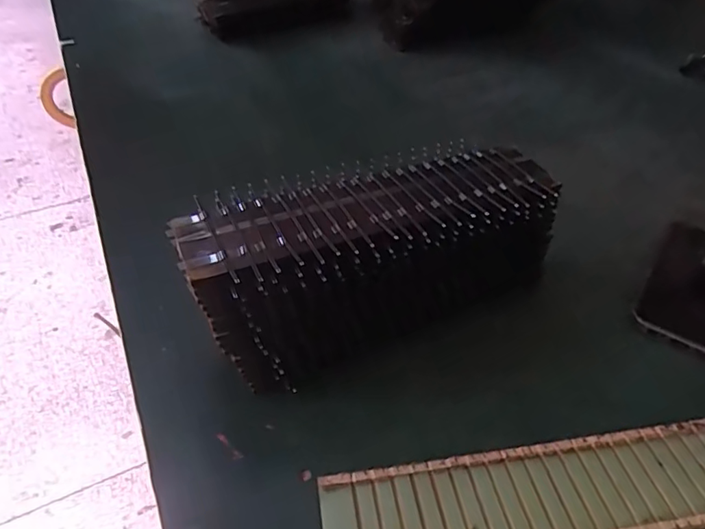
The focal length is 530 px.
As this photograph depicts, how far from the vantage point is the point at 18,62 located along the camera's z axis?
2.293 m

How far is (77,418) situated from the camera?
1.179 metres

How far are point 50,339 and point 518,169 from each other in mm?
1286

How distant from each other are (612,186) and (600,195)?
0.96 inches

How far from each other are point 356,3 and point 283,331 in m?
0.898

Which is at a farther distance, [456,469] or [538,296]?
[538,296]

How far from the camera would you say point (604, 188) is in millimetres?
572

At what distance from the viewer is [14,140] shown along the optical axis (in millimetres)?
1874

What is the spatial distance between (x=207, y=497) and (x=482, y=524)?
0.671 ft

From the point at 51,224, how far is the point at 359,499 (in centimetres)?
158.1

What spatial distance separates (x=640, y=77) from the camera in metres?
0.784

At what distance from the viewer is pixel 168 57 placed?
3.042 feet

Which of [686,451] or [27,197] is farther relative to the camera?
[27,197]

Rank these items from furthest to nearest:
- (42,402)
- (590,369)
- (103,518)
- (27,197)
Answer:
(27,197) → (42,402) → (103,518) → (590,369)

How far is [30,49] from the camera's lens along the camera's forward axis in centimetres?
235.4

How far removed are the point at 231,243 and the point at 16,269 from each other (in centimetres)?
141.7

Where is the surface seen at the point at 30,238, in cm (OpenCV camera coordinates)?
(-93.3, -7.5, 155.6)

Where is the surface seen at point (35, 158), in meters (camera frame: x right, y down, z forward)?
(-1.066, -0.357, 1.800)

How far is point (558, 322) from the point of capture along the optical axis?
0.409 metres

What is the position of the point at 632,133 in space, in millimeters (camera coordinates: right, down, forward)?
(354, -166, 661)

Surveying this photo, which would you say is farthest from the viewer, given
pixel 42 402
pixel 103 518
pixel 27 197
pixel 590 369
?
pixel 27 197

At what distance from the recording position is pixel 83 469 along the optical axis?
1.089 metres

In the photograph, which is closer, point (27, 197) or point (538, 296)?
point (538, 296)
